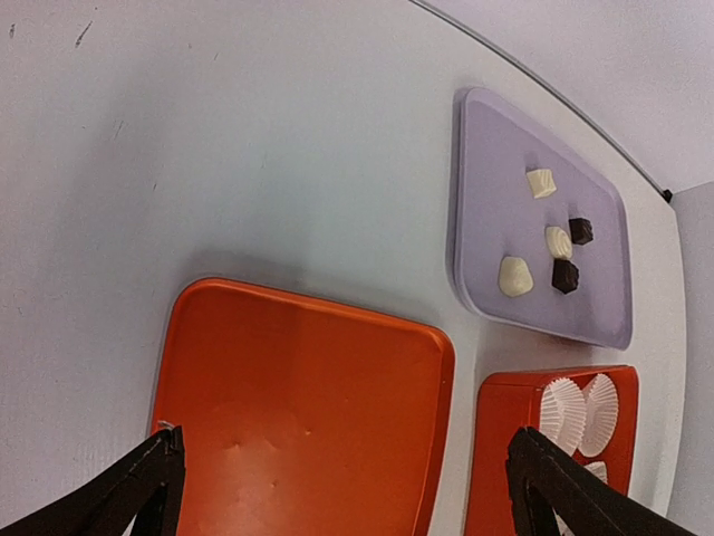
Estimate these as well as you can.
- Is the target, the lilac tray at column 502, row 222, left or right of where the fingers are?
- It's right for the lilac tray at column 502, row 222.
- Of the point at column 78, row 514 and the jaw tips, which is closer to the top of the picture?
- The jaw tips are nearer the top of the picture than the point at column 78, row 514.
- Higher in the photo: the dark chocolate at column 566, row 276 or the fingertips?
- In the photo, the dark chocolate at column 566, row 276 appears higher than the fingertips.
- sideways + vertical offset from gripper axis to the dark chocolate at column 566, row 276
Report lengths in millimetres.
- It's 209 millimetres right and 62 millimetres down in the gripper's frame.
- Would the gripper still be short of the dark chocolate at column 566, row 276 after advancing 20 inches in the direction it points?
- no
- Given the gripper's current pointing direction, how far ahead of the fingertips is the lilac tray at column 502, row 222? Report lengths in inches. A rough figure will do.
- Approximately 9 inches.
